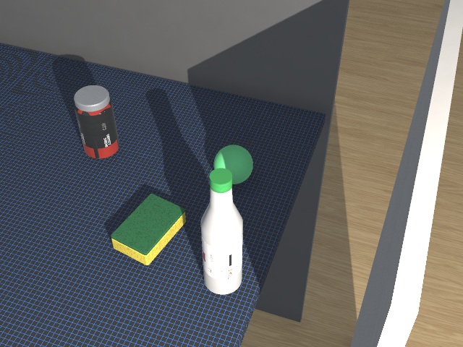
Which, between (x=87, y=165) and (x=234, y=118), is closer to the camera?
(x=87, y=165)

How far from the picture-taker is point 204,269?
0.922 meters

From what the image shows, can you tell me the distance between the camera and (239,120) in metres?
1.234

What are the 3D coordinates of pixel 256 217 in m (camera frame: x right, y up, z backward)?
(0.043, -0.077, -1.049)

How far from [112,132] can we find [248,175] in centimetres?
26.7

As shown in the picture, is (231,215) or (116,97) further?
(116,97)

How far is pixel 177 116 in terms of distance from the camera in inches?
48.91

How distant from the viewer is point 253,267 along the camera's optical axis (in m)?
0.974

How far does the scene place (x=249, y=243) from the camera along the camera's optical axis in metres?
1.009

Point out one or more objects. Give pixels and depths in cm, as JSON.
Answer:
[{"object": "sponge", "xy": [148, 228], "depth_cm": 98.9}, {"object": "bottle", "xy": [221, 236], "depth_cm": 84.0}]

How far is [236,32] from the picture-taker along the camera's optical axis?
120.0 centimetres

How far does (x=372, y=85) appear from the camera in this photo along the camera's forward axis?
266.9 cm

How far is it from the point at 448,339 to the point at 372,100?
1139 millimetres

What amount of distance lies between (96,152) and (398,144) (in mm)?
1556

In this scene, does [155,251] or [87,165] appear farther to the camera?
[87,165]

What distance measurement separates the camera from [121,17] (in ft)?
4.174

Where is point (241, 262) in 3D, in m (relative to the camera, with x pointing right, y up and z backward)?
(0.015, -0.134, -0.913)

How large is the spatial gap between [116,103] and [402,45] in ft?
6.512
